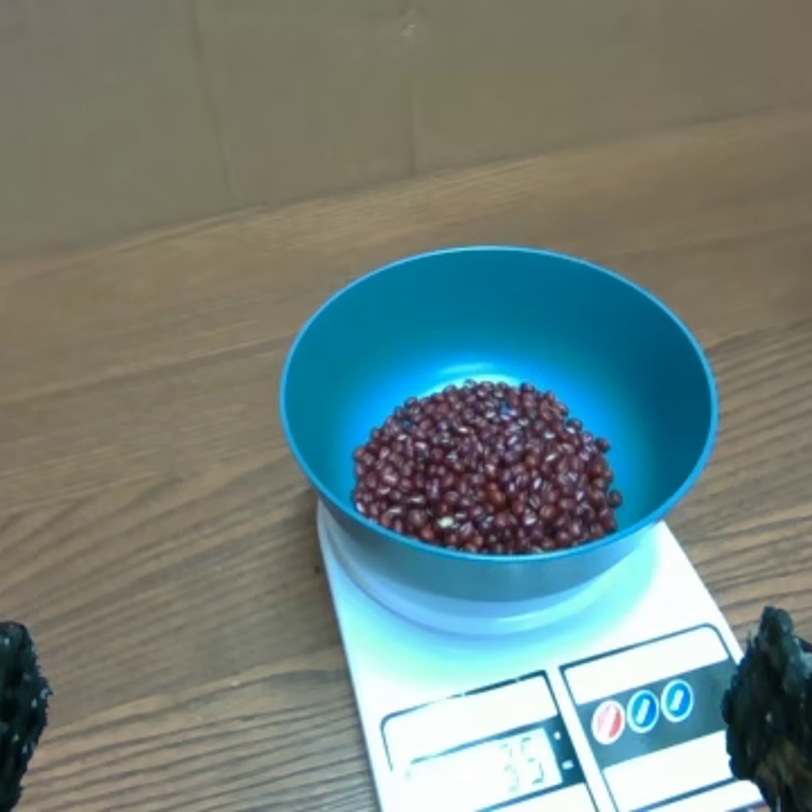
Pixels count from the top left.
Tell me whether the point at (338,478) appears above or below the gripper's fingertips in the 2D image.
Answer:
Above.
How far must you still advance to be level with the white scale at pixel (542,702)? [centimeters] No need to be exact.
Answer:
13cm.
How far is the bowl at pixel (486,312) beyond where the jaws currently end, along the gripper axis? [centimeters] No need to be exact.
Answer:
27cm.
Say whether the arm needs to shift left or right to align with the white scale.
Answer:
Right.
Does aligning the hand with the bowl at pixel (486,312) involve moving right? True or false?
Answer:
True.
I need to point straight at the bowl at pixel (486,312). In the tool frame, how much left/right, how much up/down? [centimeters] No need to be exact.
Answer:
Right 4cm and down 4cm.
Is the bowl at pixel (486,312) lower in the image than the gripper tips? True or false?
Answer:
False.
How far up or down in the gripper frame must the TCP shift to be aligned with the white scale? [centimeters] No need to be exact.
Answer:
Down 15cm.
